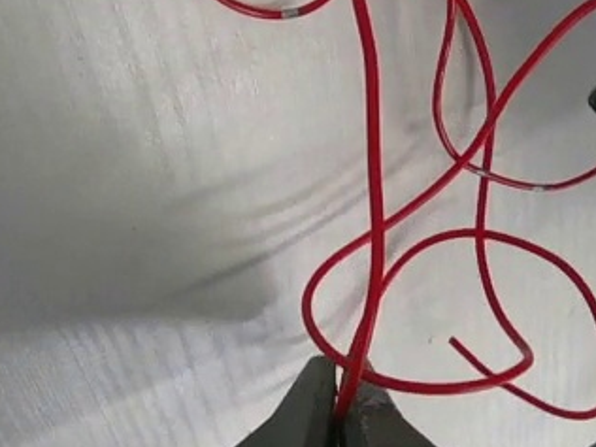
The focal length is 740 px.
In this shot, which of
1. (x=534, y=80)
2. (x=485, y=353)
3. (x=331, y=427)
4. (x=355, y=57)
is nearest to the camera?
(x=331, y=427)

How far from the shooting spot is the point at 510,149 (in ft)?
0.55

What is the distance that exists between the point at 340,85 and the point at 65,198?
2.06 inches

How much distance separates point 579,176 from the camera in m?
0.18

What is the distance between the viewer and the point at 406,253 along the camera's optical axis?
0.545 ft

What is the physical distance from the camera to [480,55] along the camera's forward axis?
14.7 cm

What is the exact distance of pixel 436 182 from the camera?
0.520ft

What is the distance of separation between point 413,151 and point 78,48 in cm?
7.1

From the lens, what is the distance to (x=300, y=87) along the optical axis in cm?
13.3

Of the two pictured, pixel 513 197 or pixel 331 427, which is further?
pixel 513 197

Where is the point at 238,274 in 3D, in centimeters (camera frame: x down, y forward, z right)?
(1.0, 14.4, -1.1)

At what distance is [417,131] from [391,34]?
0.072 ft

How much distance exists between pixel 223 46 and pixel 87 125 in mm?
25

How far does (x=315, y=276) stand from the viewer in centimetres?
15.4

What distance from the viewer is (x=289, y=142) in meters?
0.14

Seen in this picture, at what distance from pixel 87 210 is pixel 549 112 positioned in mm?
106

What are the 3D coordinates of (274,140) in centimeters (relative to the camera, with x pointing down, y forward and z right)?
(-1.5, 13.5, -0.4)

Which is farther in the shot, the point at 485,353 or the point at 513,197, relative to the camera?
the point at 485,353

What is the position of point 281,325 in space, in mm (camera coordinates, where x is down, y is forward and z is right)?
(22, 156, -3)

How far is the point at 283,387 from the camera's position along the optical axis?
0.539 ft

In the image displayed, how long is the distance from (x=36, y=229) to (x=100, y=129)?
19 millimetres

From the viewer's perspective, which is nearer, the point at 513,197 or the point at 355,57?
the point at 355,57

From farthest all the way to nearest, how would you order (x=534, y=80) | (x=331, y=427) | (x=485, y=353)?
(x=485, y=353)
(x=534, y=80)
(x=331, y=427)
